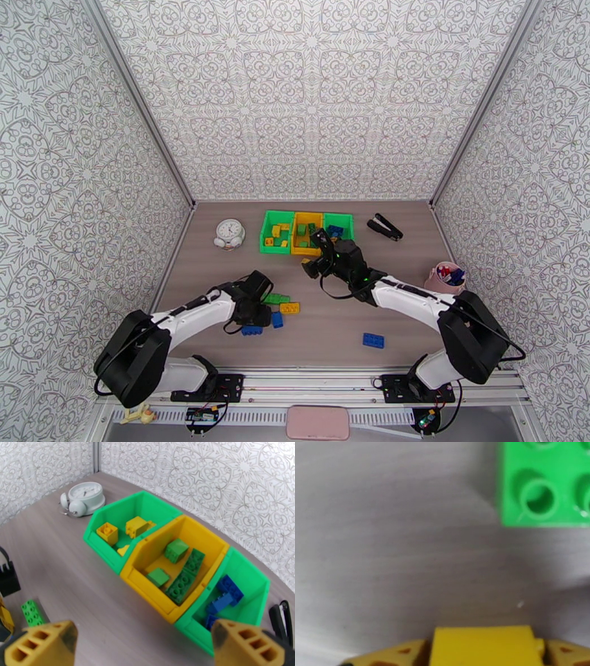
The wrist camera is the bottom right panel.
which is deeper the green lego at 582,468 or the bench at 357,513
bench
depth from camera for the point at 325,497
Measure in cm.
7.7
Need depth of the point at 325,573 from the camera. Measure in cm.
9.0
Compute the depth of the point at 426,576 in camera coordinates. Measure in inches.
3.3
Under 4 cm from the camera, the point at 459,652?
No.
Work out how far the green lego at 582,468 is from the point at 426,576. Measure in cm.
6.1
